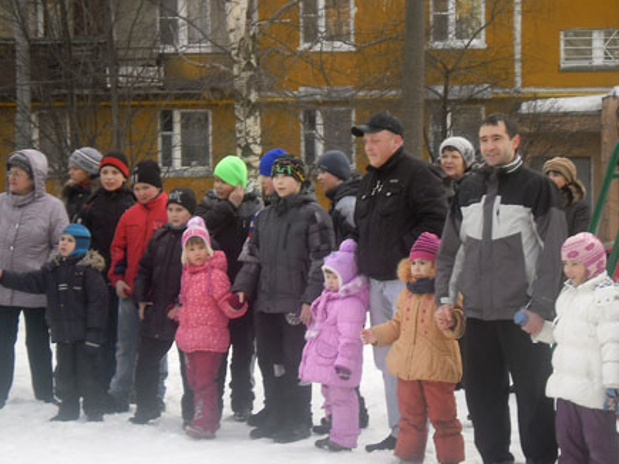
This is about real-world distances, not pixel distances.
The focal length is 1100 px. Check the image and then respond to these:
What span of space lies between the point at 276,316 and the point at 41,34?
48.3ft

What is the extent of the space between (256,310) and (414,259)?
1422 millimetres

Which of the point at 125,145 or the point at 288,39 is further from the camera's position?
the point at 288,39

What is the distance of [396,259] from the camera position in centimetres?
616

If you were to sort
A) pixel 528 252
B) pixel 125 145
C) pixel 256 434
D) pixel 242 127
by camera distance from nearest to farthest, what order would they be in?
pixel 528 252
pixel 256 434
pixel 242 127
pixel 125 145

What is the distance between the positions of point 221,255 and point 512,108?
1726 centimetres

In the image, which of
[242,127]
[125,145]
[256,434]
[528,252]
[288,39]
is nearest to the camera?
[528,252]

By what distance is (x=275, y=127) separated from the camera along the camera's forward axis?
22.7m

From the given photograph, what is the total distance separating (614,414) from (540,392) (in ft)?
1.68

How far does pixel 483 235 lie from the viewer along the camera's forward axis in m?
5.35

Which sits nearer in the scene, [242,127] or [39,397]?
[39,397]

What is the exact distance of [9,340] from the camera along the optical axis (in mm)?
7452

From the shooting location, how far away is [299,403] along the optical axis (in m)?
6.77

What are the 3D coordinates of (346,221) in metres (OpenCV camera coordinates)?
(0.23, -0.07, 6.95)

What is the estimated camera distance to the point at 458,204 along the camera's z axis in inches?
219

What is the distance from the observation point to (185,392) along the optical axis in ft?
23.6

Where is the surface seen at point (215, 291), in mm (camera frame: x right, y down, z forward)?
(-597, 375, 6957)

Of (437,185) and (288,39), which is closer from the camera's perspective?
(437,185)

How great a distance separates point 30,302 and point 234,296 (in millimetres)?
1506

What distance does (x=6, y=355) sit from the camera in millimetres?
7443

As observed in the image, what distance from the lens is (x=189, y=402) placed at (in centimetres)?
712

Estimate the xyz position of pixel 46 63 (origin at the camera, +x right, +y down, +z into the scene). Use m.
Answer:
(-4.37, -2.80, 18.15)

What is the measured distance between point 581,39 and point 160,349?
20593 mm
